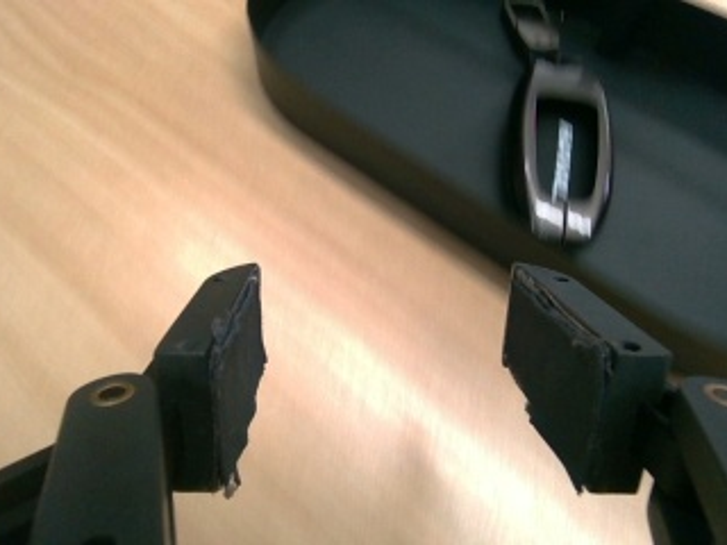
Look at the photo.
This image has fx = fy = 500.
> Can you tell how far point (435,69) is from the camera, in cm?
It's roughly 24.2 cm from the lens.
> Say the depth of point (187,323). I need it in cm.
Looks like 7.6 cm.
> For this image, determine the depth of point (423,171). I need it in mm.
Approximately 179 mm.
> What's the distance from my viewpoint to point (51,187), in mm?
That's 199 mm.
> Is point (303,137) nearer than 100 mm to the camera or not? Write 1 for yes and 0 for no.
0
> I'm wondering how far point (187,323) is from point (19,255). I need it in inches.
Estimated: 5.9 in.
